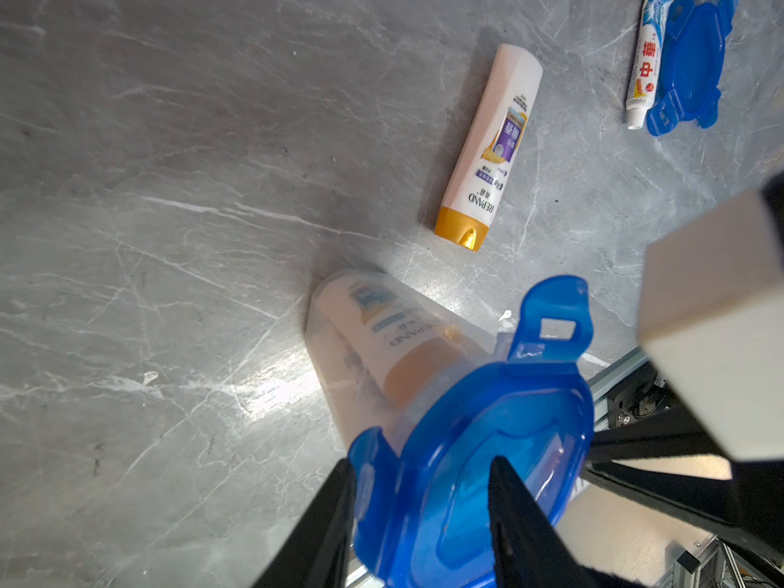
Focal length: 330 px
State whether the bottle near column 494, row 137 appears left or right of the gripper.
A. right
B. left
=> A. right
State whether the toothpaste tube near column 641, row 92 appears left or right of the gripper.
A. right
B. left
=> A. right
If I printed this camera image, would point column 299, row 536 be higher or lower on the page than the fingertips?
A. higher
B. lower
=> B. lower
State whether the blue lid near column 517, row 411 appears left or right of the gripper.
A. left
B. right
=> B. right
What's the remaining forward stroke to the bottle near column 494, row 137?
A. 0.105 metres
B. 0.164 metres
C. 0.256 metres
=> B. 0.164 metres
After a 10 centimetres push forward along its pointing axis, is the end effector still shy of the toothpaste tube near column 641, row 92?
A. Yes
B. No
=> A. Yes
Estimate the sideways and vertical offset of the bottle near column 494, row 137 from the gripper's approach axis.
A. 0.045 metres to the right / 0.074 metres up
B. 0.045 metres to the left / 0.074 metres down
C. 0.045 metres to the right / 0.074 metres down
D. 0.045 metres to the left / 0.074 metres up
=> A. 0.045 metres to the right / 0.074 metres up
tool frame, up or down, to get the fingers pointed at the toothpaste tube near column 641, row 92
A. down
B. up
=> B. up
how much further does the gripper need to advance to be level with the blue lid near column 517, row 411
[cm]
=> 1.1 centimetres
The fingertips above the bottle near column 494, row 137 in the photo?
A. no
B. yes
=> A. no
